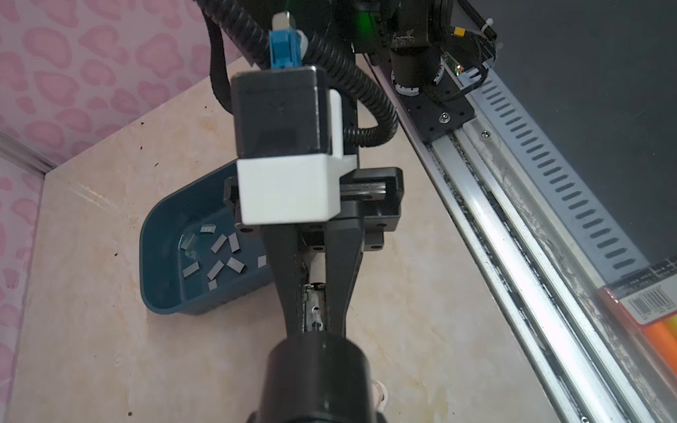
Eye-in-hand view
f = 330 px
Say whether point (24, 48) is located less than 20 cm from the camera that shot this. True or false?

False.

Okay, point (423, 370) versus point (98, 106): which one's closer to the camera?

Point (423, 370) is the nearer one.

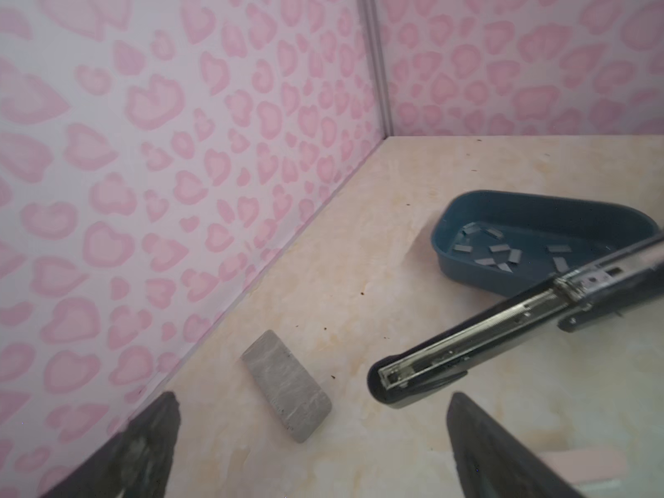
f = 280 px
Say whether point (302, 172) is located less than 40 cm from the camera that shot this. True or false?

False.

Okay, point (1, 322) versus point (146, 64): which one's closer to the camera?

Point (1, 322) is the nearer one.

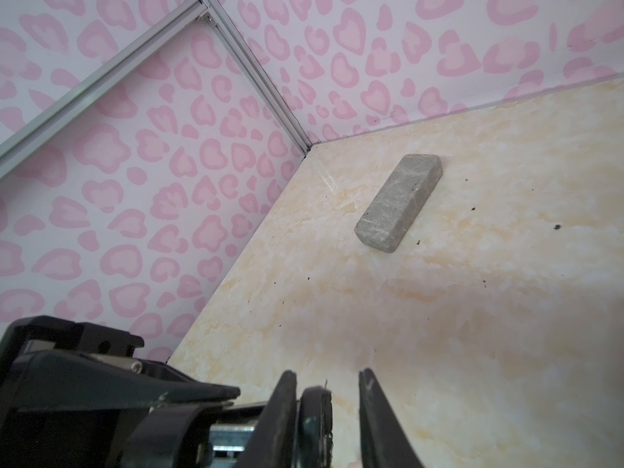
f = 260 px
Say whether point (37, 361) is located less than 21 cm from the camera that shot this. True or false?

True.

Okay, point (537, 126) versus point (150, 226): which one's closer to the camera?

Point (537, 126) is the nearer one.

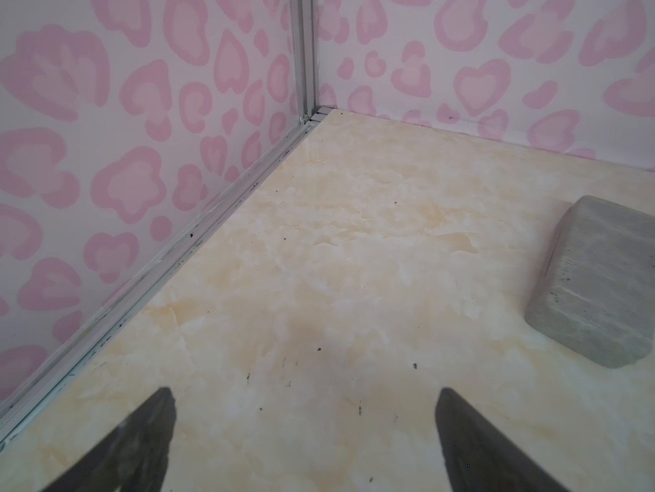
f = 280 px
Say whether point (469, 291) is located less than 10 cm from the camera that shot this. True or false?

False.

